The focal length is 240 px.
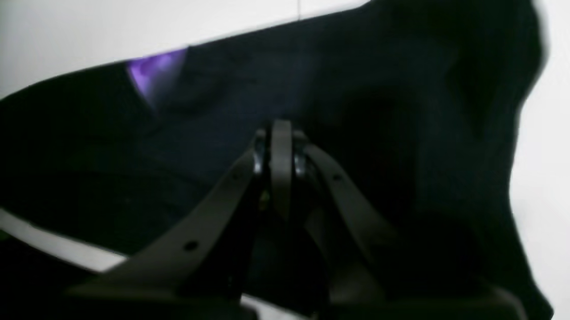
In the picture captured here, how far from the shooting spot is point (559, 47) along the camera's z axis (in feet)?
0.363

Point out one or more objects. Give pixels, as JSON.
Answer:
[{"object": "black cloth", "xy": [401, 134]}]

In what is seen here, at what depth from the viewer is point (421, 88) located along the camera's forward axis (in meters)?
0.130

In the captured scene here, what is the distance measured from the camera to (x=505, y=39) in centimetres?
11.6

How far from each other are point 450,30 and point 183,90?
17.3cm

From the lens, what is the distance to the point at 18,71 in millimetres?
304

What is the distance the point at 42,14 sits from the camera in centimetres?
27.7

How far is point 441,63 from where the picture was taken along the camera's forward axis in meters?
0.125

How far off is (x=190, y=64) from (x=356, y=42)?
0.398ft

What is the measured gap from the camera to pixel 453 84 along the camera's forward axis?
4.86 inches

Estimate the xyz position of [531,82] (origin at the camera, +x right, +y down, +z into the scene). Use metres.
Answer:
(0.117, -0.037, 0.114)

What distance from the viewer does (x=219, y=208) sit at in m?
0.071

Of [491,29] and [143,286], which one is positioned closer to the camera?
[143,286]

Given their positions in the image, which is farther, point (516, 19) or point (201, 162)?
point (201, 162)

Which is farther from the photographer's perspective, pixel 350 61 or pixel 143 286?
pixel 350 61

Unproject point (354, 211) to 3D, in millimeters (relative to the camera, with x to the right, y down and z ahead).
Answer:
(19, 14, 69)

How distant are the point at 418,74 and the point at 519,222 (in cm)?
8.8
